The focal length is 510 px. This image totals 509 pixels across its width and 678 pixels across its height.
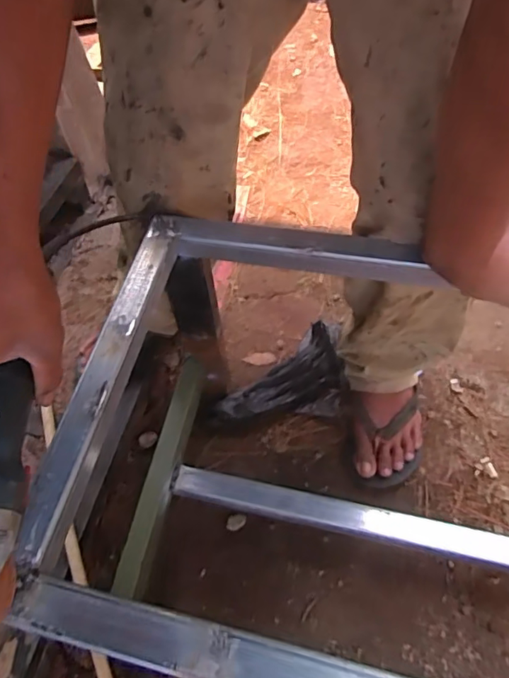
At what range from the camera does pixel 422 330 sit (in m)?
0.709

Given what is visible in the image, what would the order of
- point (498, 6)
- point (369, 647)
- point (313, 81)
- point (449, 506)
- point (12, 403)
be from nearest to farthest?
1. point (498, 6)
2. point (12, 403)
3. point (369, 647)
4. point (449, 506)
5. point (313, 81)

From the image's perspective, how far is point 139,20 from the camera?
0.448 m

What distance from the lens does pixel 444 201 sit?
391 mm

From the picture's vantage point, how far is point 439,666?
0.694 meters

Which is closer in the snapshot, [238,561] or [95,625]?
[95,625]

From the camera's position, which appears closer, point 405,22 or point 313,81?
point 405,22

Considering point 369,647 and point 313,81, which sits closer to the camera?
point 369,647

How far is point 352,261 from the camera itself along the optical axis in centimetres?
53.8

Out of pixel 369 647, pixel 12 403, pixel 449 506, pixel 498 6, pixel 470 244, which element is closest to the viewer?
pixel 498 6

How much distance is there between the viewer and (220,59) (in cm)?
48.3

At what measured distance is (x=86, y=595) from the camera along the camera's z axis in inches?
15.10

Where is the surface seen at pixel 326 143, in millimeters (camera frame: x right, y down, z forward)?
(180, -499, 1257)

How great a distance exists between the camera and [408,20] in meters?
0.379

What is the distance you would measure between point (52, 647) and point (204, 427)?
1.131ft

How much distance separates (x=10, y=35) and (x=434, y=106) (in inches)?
12.62

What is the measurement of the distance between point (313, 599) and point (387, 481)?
0.615 ft

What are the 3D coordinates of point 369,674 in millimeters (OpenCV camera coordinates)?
(70, 207, 357)

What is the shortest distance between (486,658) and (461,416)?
1.034 feet

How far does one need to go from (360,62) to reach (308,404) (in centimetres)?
56.7

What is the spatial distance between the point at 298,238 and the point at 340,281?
1.563 ft

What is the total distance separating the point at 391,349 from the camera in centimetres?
78.1

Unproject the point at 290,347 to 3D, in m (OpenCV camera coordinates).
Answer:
(0.063, 0.009, 0.939)
